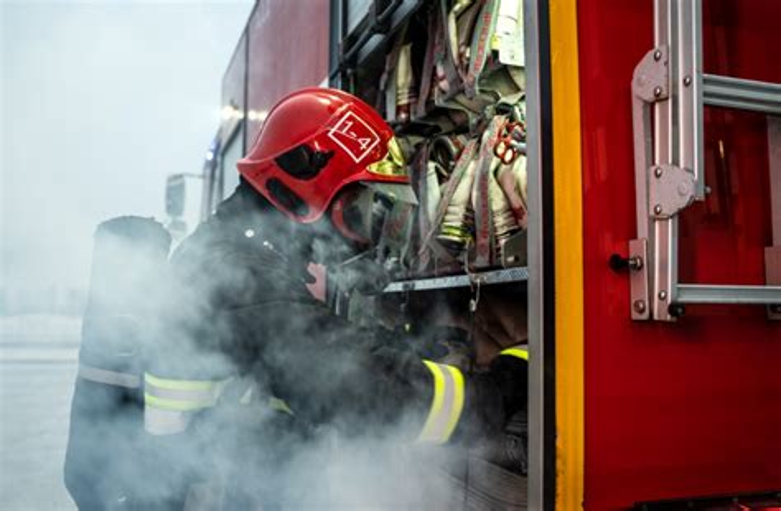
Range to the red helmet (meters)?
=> 1.74 meters.
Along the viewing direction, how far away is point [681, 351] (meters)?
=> 1.33 meters.
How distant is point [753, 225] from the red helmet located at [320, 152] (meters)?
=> 0.82 meters.
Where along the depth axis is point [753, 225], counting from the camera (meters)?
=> 1.41 meters.
